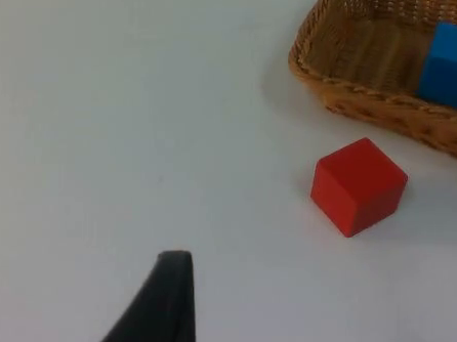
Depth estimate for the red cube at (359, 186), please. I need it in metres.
0.464 m
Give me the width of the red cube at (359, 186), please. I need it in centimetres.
6.6 cm
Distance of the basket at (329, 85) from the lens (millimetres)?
526 mm
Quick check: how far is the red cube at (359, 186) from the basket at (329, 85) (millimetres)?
101 mm
